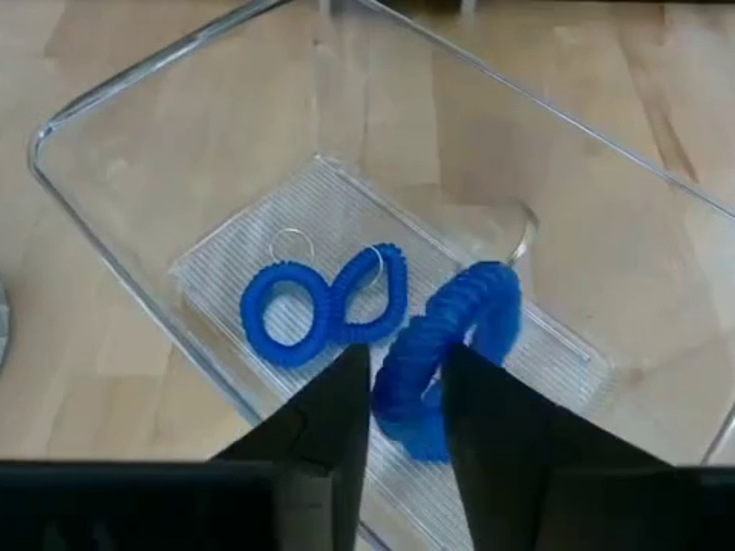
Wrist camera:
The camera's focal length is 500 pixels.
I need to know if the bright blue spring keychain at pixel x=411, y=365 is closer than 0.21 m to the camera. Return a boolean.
true

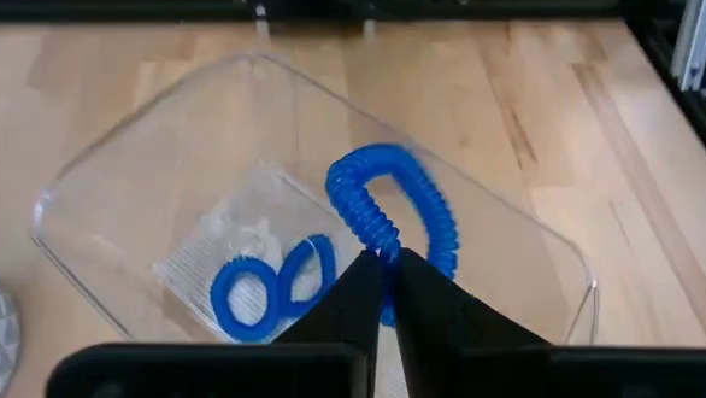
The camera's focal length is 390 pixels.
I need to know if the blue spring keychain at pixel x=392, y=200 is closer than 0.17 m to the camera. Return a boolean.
false

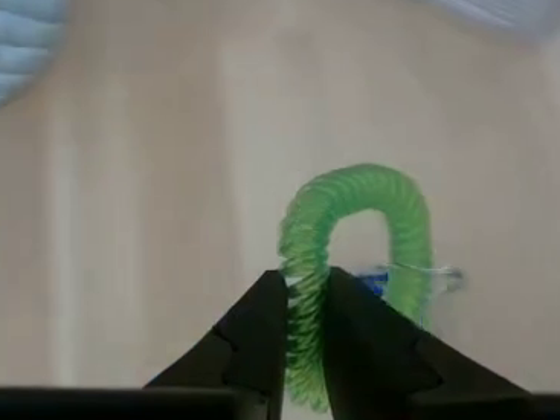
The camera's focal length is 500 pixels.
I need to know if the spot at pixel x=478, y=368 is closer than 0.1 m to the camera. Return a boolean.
true

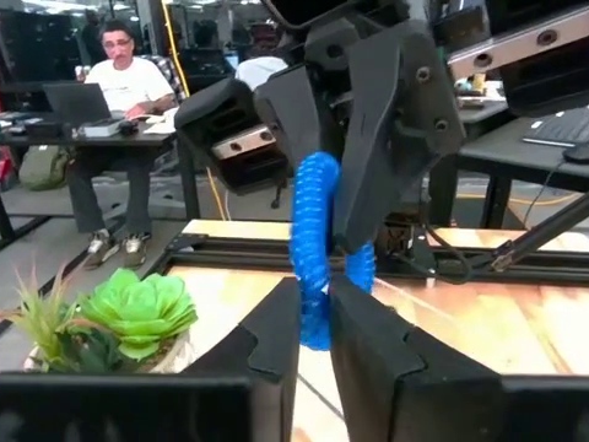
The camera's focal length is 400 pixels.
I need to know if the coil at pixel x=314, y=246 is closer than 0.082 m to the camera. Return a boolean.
false

